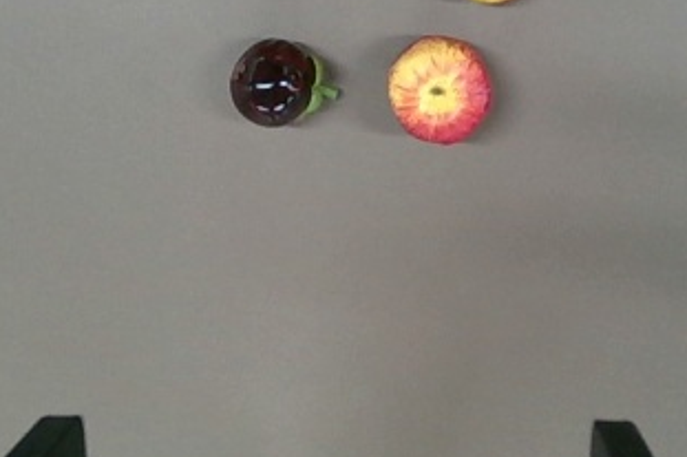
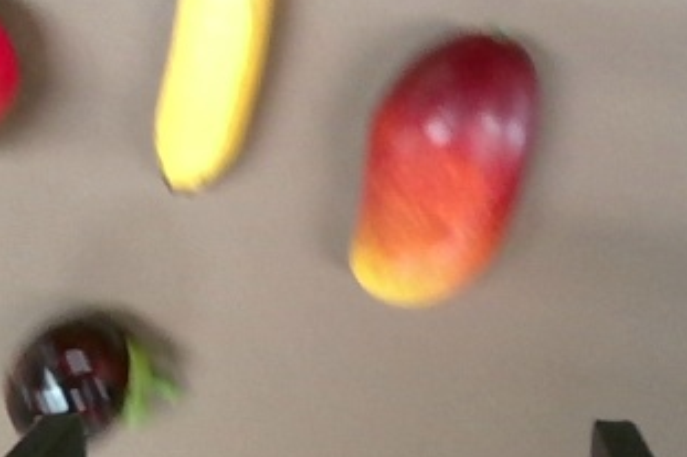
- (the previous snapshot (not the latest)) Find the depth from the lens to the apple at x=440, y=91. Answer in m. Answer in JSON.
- {"value_m": 0.571}
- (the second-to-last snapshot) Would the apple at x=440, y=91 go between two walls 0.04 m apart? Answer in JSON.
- {"value": false}
